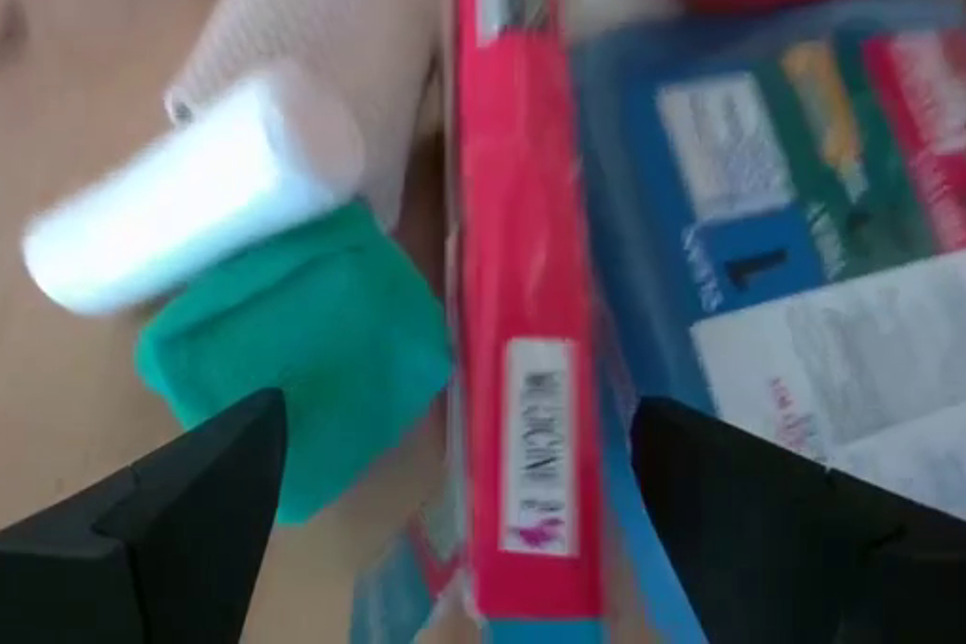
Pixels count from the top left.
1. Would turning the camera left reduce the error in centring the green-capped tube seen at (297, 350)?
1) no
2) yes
2) yes
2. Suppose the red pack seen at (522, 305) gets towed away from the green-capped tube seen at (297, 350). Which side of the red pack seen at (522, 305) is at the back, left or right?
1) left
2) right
1) left
